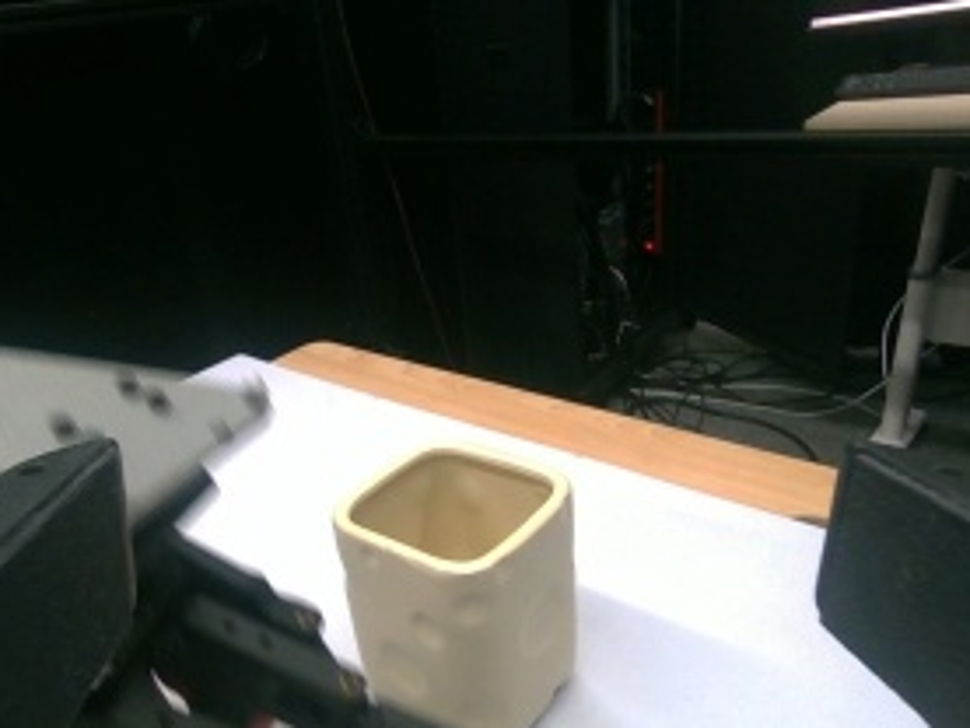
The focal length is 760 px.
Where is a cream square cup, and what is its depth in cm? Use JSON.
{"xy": [453, 530], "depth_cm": 37.3}
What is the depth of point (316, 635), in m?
0.197
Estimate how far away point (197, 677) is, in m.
0.190
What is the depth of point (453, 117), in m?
1.578
